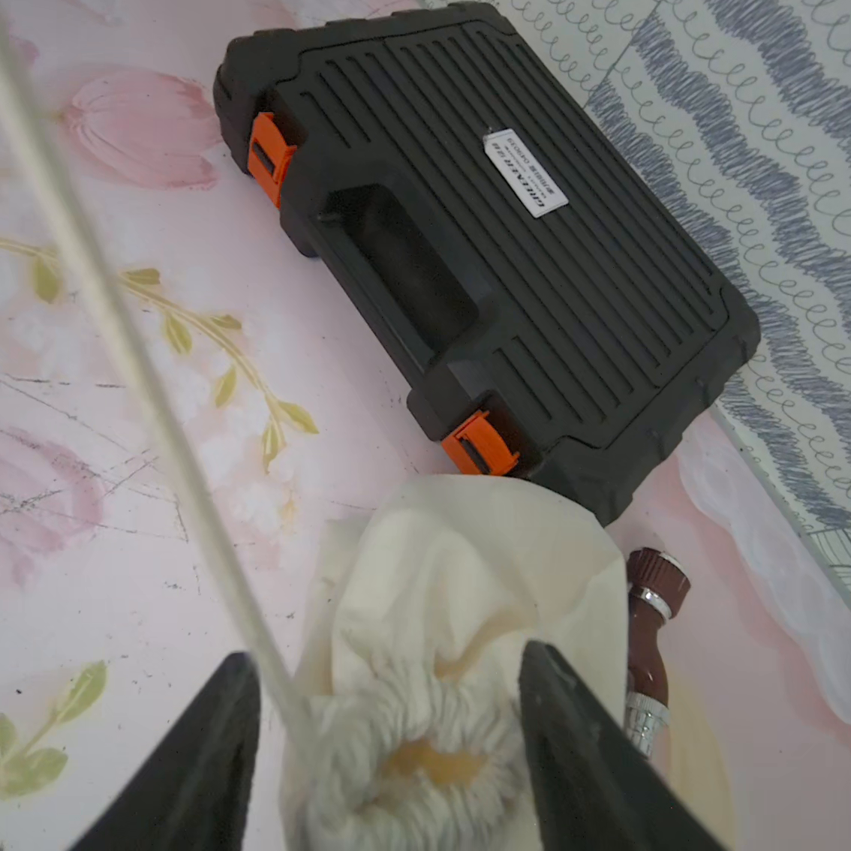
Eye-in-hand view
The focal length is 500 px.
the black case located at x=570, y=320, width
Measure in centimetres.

35.3 cm.

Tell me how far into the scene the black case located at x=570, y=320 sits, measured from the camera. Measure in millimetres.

322 mm.

